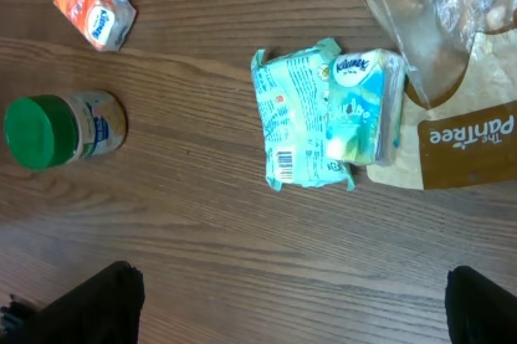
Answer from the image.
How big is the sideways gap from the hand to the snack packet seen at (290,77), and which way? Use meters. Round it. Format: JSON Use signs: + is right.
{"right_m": -0.01}

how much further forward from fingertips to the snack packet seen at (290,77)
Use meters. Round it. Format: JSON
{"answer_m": 0.22}

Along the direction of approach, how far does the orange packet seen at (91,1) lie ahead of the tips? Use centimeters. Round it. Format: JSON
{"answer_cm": 32}

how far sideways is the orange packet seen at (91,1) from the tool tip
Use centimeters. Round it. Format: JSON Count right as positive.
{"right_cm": -20}

